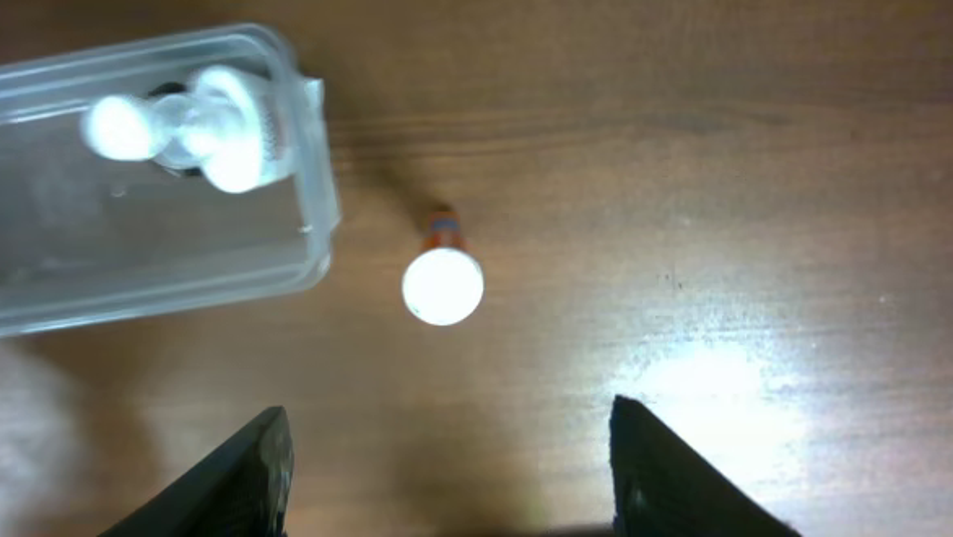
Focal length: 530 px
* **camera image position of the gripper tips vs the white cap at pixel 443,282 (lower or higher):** Lower.
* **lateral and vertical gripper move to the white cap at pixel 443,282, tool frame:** Right by 5 mm, then down by 41 mm.
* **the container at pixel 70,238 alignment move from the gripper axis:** Left by 259 mm, then down by 82 mm.
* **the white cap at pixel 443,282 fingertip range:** 139 mm.
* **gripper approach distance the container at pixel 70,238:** 269 mm.
